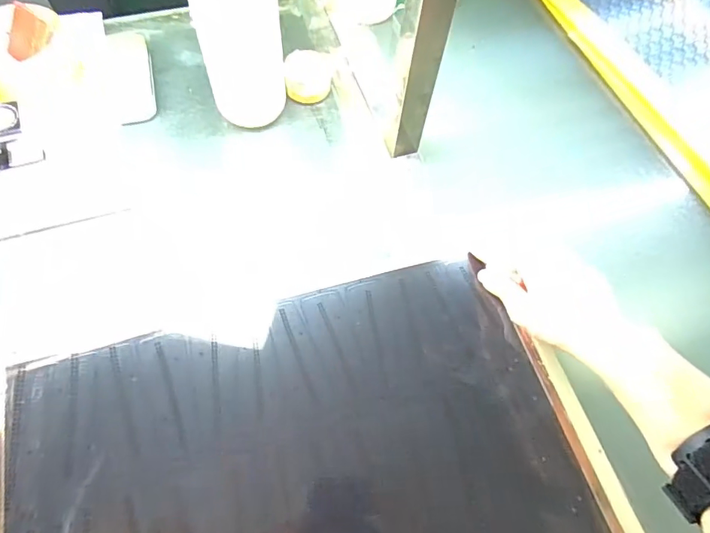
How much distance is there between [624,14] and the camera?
2.054 feet

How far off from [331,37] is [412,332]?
38.8cm

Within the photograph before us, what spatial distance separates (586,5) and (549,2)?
0.154 feet

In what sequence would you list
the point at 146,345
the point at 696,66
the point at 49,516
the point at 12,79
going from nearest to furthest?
1. the point at 49,516
2. the point at 146,345
3. the point at 12,79
4. the point at 696,66

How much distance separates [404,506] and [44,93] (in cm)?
51.2

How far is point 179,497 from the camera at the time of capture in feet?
1.12

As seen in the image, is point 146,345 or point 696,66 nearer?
point 146,345

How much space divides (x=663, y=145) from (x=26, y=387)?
0.66m

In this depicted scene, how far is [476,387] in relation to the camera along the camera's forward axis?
0.38 m

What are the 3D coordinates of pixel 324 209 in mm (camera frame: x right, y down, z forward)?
(-34, -64, 526)

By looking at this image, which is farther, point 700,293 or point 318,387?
point 700,293

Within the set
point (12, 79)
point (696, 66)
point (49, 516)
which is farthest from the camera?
point (696, 66)

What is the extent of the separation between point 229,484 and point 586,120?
53.5 cm

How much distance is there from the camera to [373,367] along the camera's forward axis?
38.6 centimetres

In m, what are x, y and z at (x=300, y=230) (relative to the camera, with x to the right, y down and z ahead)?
(-0.061, -0.040, 0.518)

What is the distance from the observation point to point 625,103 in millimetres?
557

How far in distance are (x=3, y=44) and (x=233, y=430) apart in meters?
0.44

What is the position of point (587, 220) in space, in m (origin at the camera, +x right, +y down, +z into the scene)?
(0.254, -0.050, 0.509)

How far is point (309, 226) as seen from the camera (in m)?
0.52

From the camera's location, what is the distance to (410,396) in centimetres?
37.6

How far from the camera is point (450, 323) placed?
1.344ft

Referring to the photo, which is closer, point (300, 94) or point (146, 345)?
point (146, 345)

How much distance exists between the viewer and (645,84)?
22.39 inches
